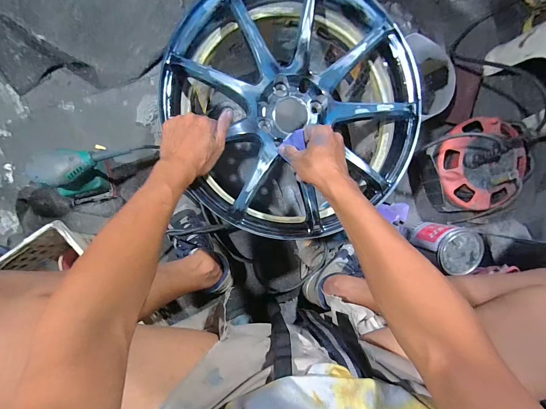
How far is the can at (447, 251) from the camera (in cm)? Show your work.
Edge pixels: (409, 241), (485, 252)
Actual size ≈ 17.8 cm
Size in pixels = √((485 - 409)² + (252 - 241)²) = 77 px
Focal length ≈ 270 px
Distance = focal length · actual size / size in pixels = 270 · 17.8 / 77 = 62.4 cm
